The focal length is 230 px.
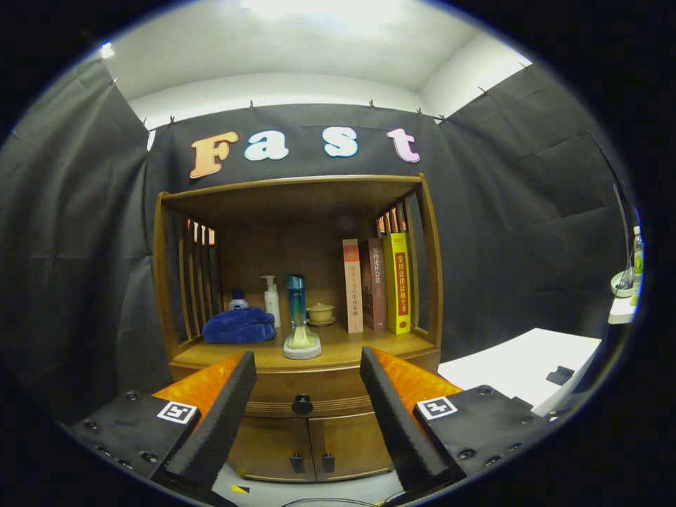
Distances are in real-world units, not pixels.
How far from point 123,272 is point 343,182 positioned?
107.7 cm

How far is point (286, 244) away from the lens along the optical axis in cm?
77.2

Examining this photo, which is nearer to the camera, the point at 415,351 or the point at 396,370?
the point at 396,370

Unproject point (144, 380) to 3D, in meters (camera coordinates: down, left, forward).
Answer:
(0.716, 0.911, 0.644)

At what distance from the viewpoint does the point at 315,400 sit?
1.205 ft

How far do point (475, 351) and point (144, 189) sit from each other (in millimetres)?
2285

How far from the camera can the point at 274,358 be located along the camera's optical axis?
417 mm

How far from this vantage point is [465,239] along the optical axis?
1211 millimetres

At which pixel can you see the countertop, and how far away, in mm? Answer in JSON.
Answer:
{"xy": [341, 349], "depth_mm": 467}

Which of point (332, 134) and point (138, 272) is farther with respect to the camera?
point (332, 134)

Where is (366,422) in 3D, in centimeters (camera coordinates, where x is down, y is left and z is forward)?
(39.9, -7.8, 35.2)

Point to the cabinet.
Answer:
(305, 437)

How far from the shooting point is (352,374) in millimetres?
380

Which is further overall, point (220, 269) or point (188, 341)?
point (220, 269)

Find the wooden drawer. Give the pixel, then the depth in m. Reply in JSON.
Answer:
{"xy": [305, 401], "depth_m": 0.340}

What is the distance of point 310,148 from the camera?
1.197 m

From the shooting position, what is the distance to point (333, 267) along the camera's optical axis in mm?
784

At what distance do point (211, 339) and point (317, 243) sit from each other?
0.488m

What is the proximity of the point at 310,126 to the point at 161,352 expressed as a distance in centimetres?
171.4

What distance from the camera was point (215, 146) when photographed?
112.2cm
